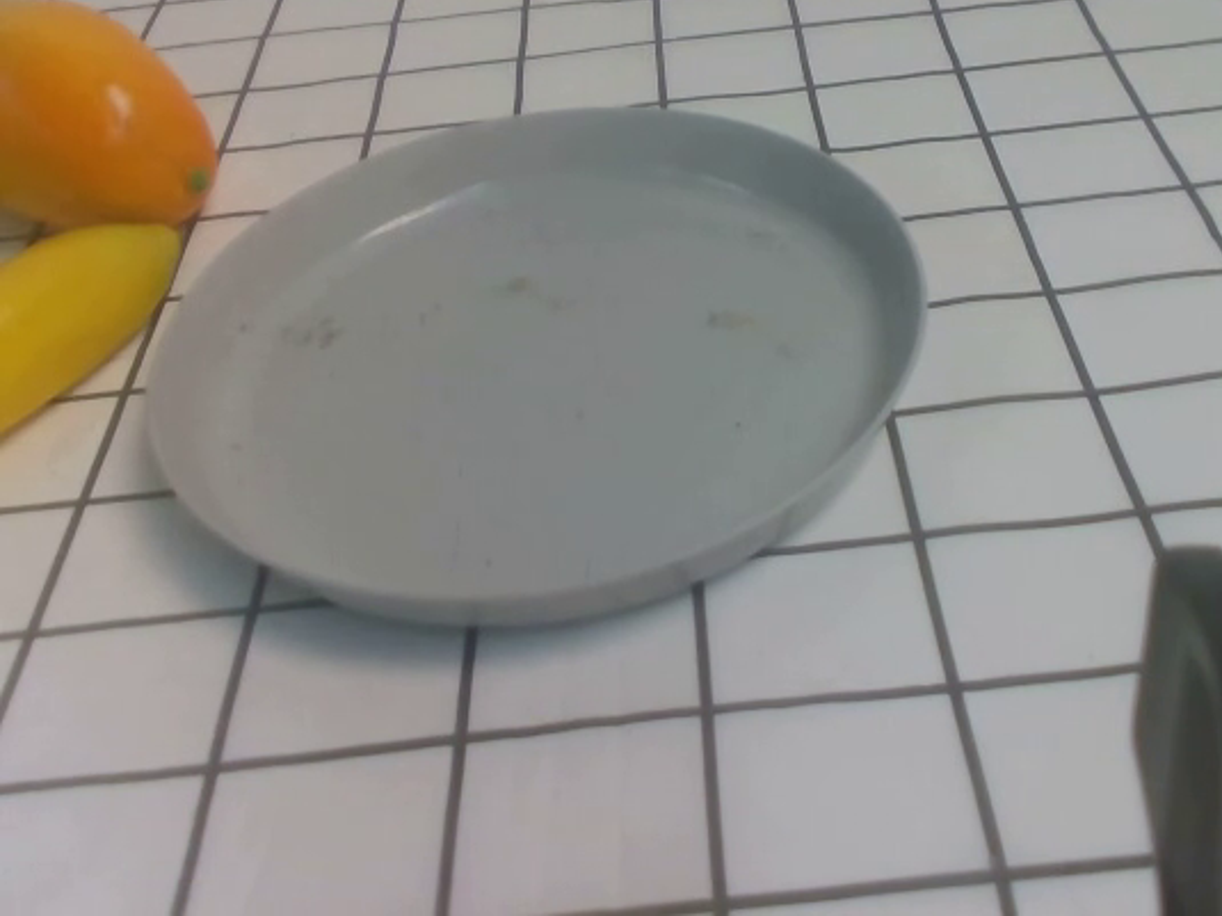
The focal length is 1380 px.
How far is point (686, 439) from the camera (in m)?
0.33
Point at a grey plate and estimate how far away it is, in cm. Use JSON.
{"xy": [866, 346], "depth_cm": 34.8}
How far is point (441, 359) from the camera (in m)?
0.36
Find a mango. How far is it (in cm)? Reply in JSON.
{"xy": [90, 106], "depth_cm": 38.3}
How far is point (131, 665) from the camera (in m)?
0.30
